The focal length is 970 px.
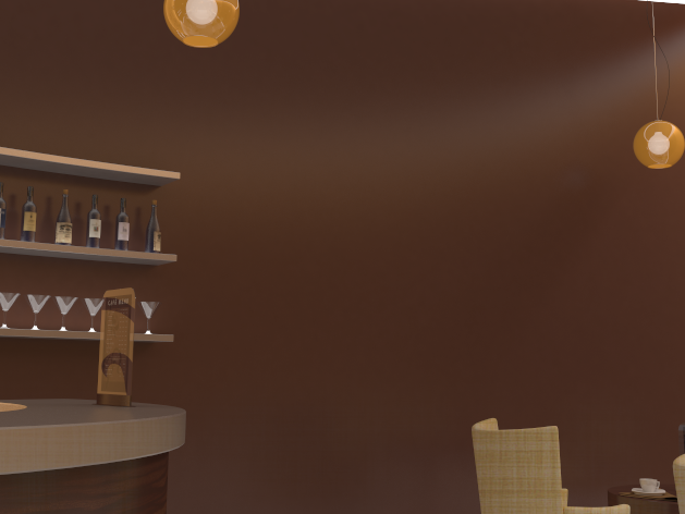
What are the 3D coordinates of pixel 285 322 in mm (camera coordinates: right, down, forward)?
(-331, 383, 5653)

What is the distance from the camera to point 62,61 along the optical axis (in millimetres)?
5091

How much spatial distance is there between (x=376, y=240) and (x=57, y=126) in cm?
203

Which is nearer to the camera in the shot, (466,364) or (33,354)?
(33,354)

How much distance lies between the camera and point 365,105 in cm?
602

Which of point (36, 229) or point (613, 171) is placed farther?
point (613, 171)

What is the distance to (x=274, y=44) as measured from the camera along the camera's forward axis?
19.0 feet

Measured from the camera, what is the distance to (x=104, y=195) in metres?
5.17

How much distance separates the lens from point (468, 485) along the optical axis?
5.97m

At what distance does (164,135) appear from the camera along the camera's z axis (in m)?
5.40

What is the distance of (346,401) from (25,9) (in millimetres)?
2850

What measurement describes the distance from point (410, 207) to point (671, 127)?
64.4 inches

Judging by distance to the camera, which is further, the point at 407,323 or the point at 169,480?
the point at 407,323

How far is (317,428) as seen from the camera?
567cm

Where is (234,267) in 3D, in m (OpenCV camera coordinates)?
(-0.62, 0.06, 5.54)

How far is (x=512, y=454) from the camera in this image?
432cm

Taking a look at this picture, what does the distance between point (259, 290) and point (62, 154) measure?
136cm

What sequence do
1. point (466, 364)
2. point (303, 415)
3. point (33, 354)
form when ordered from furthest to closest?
point (466, 364)
point (303, 415)
point (33, 354)

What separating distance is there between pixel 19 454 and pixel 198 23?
2.02 m

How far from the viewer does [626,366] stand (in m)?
6.32

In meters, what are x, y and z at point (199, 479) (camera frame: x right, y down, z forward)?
(-0.78, 1.22, 5.32)

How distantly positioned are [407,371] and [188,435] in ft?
4.62

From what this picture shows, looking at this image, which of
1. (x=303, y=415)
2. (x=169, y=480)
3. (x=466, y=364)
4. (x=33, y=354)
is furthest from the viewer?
(x=466, y=364)
